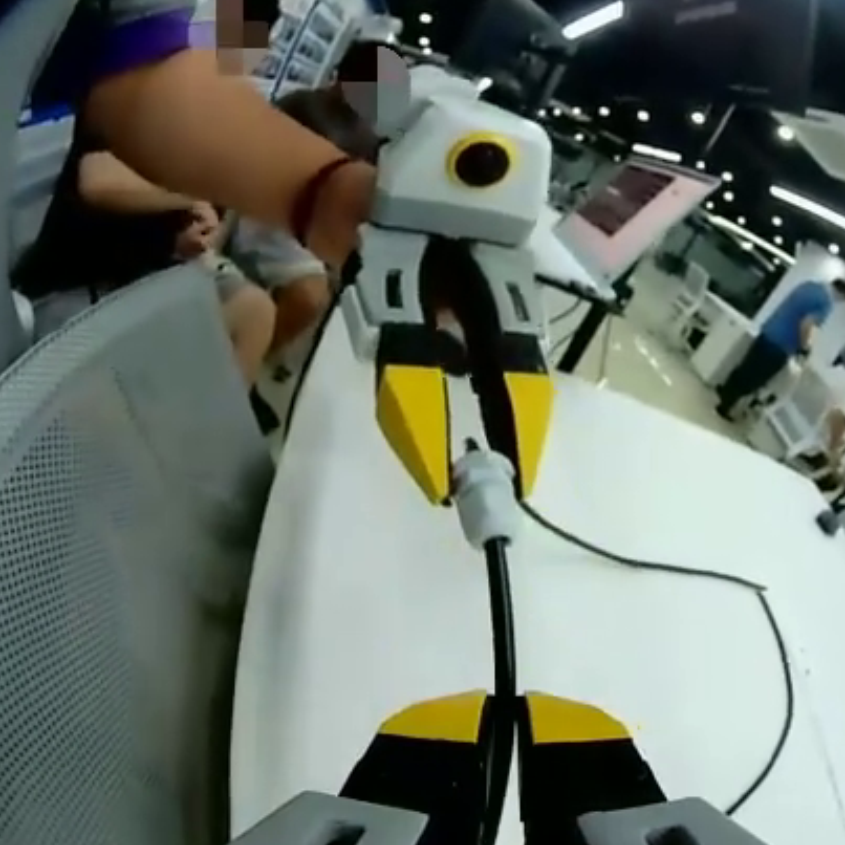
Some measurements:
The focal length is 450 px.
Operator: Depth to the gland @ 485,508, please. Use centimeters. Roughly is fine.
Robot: 13
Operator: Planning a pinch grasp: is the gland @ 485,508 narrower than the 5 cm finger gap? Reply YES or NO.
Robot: YES.
